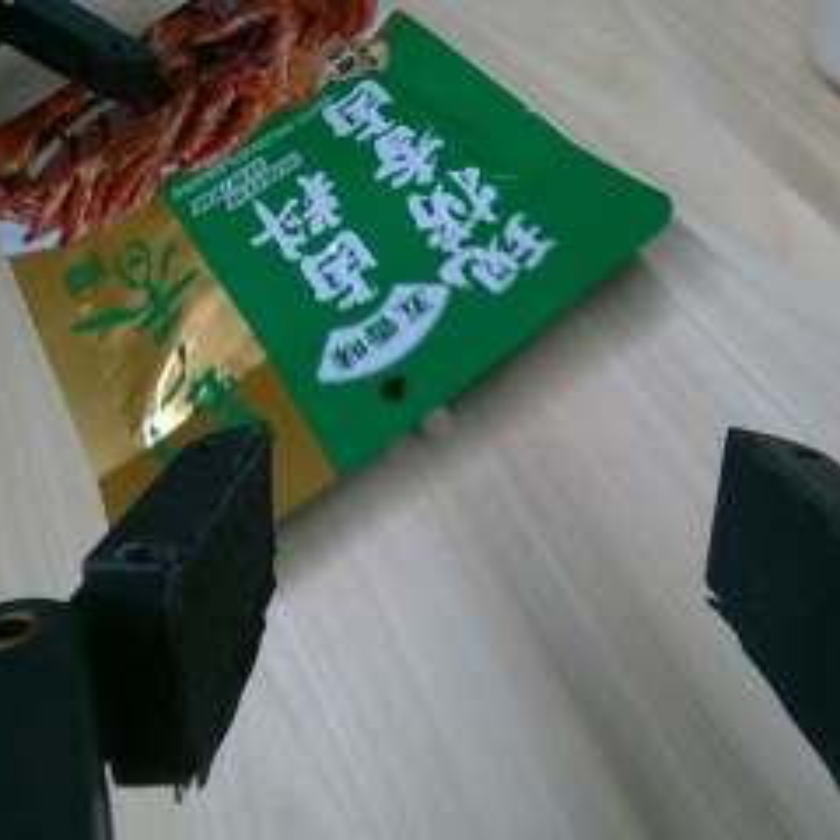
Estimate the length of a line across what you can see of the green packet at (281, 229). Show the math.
Real size ≈ 16.1 cm
Edge pixels: (56, 374), (501, 89)
Size in pixels = √((501 − 56)² + (374 − 89)²) = 528 px
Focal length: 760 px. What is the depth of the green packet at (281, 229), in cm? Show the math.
Depth = focal length × real size ÷ size in pixels = 760 × 16.1 ÷ 528 = 23.2 cm
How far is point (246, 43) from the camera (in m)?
0.27
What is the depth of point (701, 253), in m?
0.20
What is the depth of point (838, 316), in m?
0.18
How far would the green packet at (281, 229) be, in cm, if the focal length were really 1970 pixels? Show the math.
Depth = focal length × real size ÷ size in pixels = 1970 × 16.1 ÷ 528 = 60.1 cm
